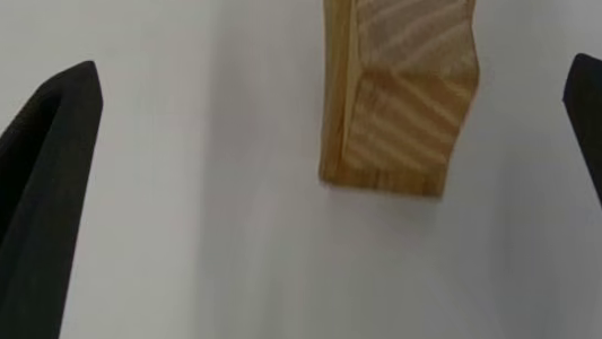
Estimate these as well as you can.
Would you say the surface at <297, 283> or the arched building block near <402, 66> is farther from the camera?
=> The surface at <297, 283>.
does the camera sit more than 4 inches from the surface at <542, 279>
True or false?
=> True.
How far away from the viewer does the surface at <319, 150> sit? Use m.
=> 0.22 metres.
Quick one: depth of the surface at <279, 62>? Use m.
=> 0.21 metres.
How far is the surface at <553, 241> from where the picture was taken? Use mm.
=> 222 millimetres.
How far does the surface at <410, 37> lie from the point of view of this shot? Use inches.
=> 6 inches.
